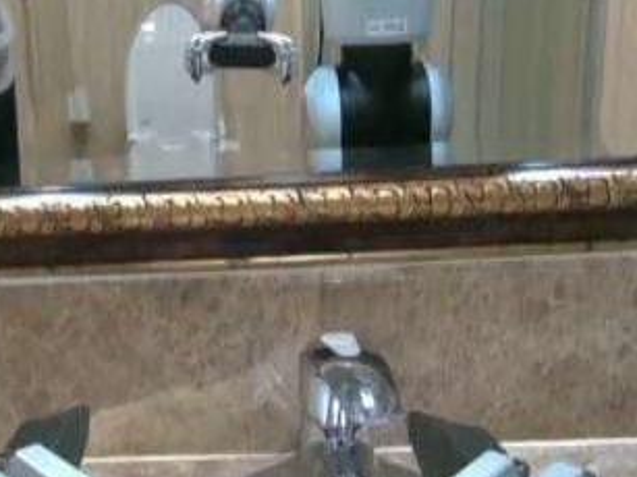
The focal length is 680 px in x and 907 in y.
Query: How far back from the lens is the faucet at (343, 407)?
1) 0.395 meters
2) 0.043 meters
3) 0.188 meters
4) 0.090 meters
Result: 1
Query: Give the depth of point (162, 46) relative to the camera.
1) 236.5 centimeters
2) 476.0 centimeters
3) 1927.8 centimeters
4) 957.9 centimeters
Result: 1
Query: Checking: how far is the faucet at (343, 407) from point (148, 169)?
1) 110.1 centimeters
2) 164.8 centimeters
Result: 2
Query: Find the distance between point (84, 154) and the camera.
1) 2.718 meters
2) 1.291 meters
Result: 1
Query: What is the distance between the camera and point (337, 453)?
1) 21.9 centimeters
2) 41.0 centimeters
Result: 2
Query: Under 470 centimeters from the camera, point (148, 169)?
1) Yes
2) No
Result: 1
